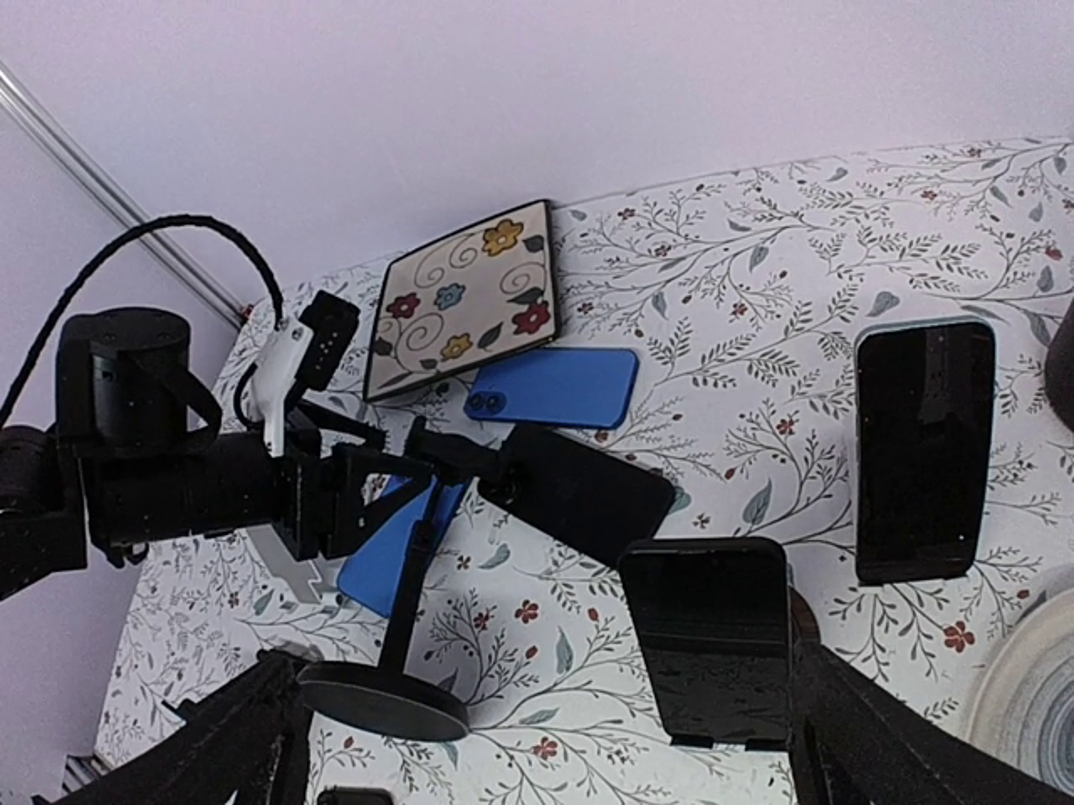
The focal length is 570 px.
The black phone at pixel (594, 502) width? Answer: 0.07 meters.
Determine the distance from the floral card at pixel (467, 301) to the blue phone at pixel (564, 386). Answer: 0.17 meters.
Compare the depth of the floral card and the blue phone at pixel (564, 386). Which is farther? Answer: The floral card.
